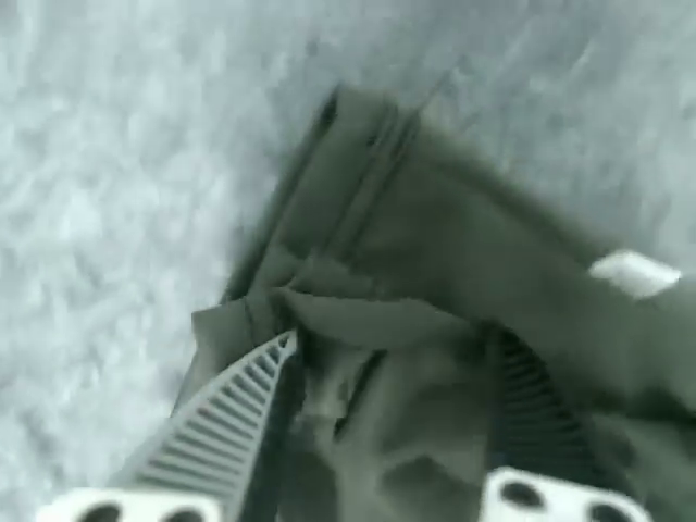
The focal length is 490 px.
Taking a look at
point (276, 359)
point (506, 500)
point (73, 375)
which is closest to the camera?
point (506, 500)

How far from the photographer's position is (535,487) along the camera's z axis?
7.3cm

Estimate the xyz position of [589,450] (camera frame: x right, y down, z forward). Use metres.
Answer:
(0.043, 0.032, 0.084)

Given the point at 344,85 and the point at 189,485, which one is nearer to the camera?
the point at 189,485

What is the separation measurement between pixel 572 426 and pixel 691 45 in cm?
10.3

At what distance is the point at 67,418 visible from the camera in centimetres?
18.0

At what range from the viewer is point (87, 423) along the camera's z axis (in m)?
0.180

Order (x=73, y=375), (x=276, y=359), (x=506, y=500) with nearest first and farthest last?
(x=506, y=500)
(x=276, y=359)
(x=73, y=375)

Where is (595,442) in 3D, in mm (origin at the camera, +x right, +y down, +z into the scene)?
(45, 32, 86)

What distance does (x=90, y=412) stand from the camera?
0.179 metres

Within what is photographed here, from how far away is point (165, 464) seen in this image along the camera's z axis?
83 mm

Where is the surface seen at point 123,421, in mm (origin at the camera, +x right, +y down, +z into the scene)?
(-76, 59, 178)

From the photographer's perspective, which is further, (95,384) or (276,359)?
(95,384)

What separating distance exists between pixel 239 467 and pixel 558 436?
0.055 meters

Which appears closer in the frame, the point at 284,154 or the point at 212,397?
the point at 212,397

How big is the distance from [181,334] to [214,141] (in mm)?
65

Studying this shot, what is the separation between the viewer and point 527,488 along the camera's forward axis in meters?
0.074

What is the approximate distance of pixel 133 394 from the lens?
175 mm

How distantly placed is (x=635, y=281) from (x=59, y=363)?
0.600ft

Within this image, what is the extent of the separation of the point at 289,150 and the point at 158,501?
0.328ft

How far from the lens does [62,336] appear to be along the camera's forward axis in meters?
0.171

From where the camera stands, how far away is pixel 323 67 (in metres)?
0.139
